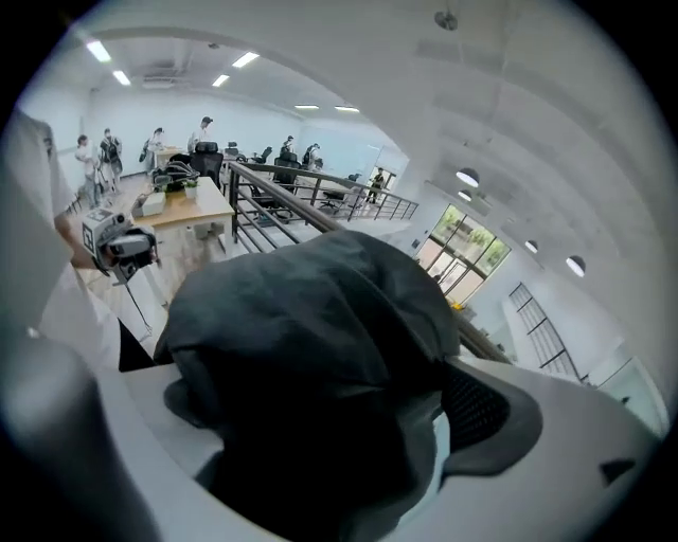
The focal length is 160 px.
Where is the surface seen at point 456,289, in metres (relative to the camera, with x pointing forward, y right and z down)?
(7.327, 6.154, 0.668)

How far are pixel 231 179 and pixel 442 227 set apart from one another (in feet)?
26.673

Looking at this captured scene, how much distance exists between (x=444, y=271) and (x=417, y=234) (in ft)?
7.848

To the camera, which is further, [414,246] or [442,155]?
[414,246]

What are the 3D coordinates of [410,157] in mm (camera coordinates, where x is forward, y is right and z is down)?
(3691, 2022, -3384)

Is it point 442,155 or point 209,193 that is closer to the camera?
point 209,193

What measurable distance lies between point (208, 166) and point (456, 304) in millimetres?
10563

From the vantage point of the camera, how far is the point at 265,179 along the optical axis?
3.151 ft

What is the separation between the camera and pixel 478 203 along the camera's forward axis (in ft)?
15.271

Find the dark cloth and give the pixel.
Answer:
[317, 340]

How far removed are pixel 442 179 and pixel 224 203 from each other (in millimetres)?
7262

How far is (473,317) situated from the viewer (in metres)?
6.999

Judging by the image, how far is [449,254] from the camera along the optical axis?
22.740ft

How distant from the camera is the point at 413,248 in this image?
25.374ft

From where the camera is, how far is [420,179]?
5.208 metres

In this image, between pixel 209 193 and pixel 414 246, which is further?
pixel 414 246

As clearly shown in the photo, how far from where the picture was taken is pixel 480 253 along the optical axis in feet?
19.630

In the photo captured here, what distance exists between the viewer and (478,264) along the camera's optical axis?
6.215 metres
